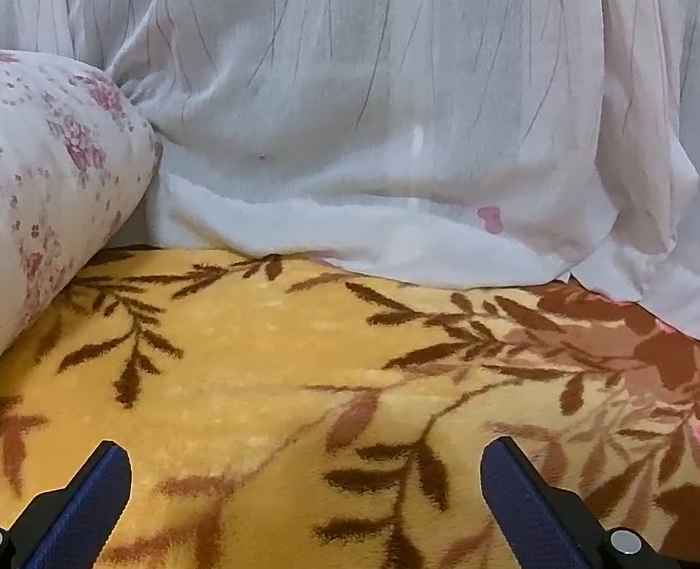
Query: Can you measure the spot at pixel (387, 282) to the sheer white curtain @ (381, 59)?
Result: About 22.9 centimeters
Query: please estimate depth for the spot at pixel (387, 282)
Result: About 47.1 centimeters
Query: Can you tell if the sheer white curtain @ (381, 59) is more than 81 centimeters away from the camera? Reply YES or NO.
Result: NO
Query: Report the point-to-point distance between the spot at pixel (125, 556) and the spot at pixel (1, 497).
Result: About 9.5 centimeters
